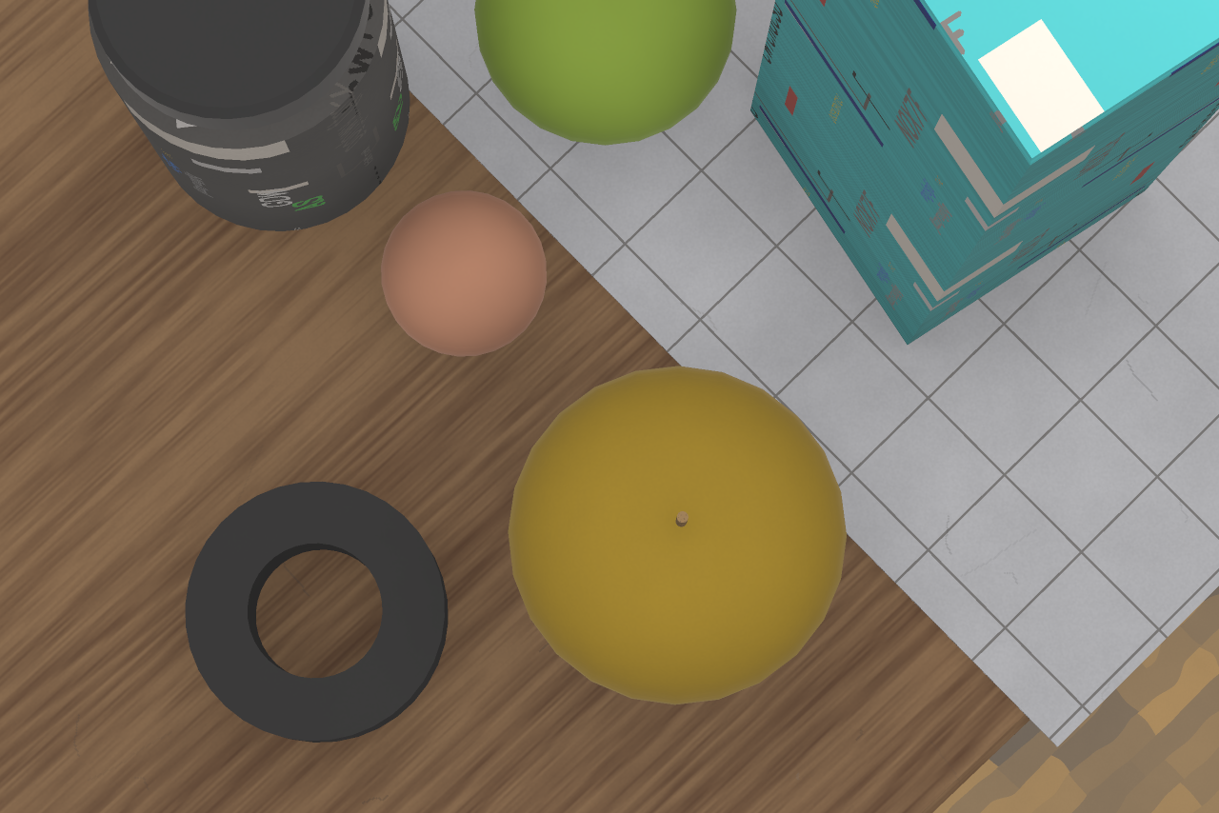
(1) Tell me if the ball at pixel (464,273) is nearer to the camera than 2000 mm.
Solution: yes
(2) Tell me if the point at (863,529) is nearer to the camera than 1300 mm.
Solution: yes
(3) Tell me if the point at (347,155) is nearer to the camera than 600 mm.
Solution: no
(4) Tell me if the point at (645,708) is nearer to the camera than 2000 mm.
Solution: yes
